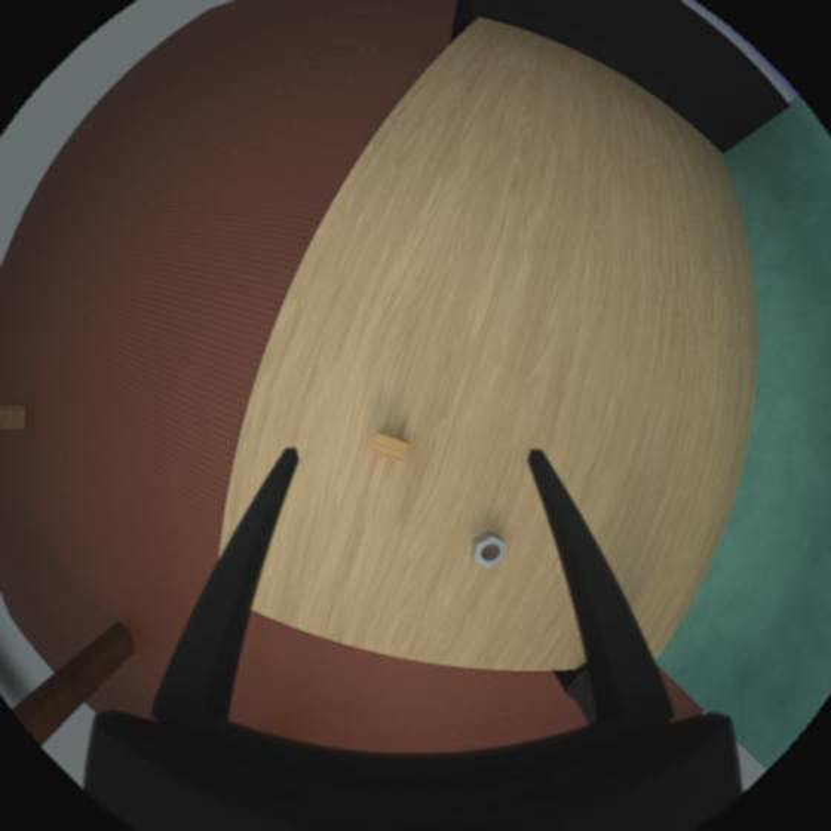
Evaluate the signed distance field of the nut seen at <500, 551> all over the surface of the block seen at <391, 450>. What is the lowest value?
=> 11.4 cm.
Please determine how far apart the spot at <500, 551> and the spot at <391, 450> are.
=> 15.4 cm.
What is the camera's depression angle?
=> 87°.
